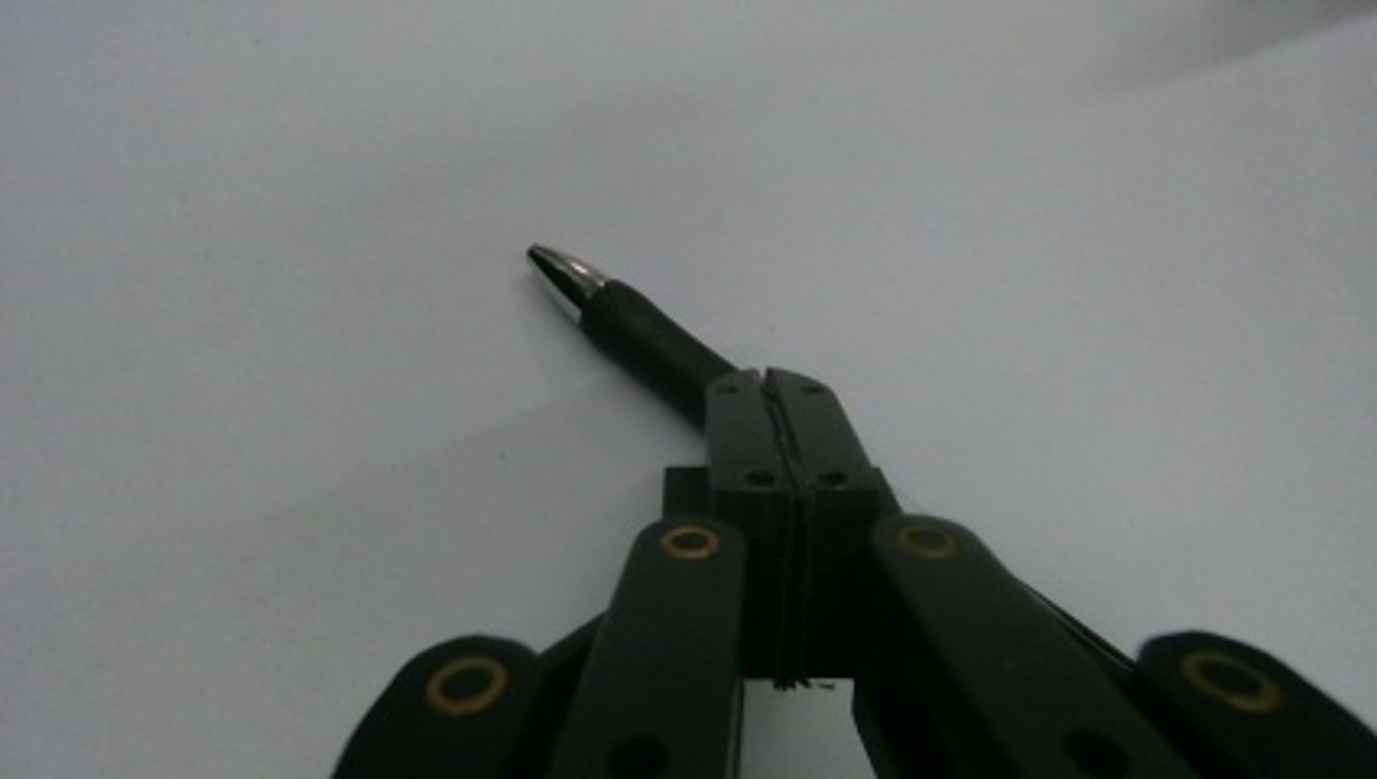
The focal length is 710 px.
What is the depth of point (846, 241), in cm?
13.9
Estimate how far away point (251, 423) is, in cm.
11.1
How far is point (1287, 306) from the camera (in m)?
0.145
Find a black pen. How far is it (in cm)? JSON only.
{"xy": [628, 329], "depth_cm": 11.8}
